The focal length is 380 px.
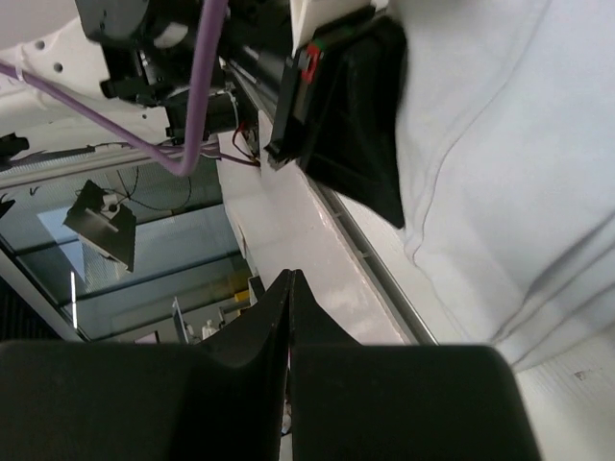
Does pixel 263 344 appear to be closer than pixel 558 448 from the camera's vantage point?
Yes

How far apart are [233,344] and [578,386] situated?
0.597 feet

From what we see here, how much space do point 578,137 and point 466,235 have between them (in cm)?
8.4

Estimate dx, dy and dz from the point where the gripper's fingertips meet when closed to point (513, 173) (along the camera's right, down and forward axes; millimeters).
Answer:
(105, -47, 29)

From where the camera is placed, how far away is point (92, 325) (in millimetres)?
4431

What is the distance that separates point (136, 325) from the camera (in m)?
4.61

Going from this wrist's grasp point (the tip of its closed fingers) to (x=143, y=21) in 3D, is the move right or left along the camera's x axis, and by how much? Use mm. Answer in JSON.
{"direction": "left", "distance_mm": 76}

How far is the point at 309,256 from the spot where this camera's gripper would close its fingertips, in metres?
0.36

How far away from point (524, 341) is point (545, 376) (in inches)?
0.77

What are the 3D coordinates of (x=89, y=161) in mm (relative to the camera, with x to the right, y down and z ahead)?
(-524, -179, 897)

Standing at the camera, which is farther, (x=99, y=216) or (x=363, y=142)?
(x=99, y=216)

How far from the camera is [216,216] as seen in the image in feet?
14.14

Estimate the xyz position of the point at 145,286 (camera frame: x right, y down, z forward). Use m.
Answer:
(-1.914, 0.595, 4.423)

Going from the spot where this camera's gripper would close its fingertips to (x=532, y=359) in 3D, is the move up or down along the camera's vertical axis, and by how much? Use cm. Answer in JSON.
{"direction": "down", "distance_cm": 4.9}

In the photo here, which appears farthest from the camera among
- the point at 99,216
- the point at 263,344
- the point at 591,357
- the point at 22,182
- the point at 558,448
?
the point at 99,216

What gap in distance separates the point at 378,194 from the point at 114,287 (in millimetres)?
4684

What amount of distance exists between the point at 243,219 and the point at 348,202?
616 mm

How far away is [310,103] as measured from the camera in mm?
207

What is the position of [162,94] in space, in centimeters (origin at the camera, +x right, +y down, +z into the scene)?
(-11.1, -10.9, 28.7)

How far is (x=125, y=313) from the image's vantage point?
449.6 centimetres

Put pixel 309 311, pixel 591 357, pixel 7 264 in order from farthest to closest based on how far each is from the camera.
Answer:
pixel 7 264 > pixel 591 357 > pixel 309 311

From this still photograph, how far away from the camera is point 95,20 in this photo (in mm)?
199

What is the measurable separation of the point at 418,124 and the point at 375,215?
103mm

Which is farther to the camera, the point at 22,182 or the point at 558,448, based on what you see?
the point at 22,182

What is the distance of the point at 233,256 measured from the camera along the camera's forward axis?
4.67m

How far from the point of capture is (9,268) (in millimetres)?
3770

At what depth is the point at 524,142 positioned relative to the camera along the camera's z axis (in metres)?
0.17
